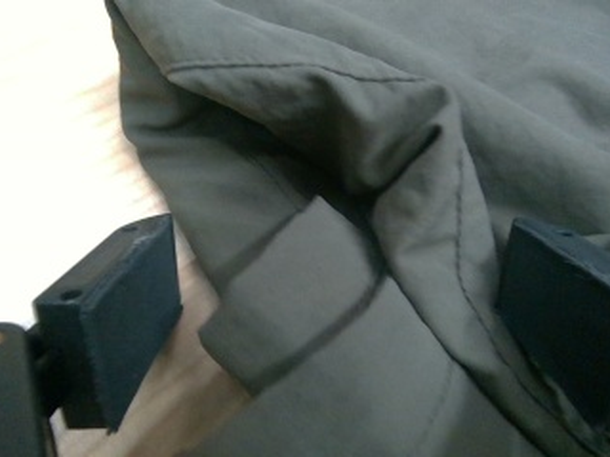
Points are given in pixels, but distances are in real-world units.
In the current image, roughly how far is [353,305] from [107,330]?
4.6 centimetres

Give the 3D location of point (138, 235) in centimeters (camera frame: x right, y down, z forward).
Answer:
(-3.2, 0.1, 7.9)

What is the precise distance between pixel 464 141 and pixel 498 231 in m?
0.024

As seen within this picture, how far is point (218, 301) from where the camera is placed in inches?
3.65

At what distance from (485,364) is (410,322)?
0.018m

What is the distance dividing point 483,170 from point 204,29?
0.072 meters

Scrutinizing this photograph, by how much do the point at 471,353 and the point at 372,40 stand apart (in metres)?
0.078

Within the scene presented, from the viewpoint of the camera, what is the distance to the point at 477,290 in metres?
0.093

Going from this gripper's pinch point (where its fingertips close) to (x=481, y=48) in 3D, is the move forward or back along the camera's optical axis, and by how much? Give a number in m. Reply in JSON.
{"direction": "forward", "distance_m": 0.021}

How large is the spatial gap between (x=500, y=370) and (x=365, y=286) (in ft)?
0.107

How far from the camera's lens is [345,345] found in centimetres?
8.0

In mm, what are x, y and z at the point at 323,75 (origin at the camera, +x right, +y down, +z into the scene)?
(4, -30, 82)

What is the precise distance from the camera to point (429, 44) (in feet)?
0.426

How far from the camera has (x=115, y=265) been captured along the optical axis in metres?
0.068

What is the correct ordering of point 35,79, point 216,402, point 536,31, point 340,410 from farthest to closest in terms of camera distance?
point 536,31 > point 35,79 > point 216,402 > point 340,410

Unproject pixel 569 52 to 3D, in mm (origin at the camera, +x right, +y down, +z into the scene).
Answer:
(89, -59, 139)

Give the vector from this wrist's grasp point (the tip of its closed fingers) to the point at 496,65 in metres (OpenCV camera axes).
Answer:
(0.052, -0.059, 0.018)

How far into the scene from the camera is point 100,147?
116mm

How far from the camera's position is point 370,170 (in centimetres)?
9.2

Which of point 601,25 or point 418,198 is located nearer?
point 418,198

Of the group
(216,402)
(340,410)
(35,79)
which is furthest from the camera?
(35,79)

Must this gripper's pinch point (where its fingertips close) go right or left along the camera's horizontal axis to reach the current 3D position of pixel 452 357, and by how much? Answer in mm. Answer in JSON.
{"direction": "right", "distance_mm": 23}

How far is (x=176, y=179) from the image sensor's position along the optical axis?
9.8cm

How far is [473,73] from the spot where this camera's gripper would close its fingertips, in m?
0.072

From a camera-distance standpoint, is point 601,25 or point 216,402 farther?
point 601,25

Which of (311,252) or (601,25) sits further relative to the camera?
(601,25)

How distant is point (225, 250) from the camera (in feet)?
0.303
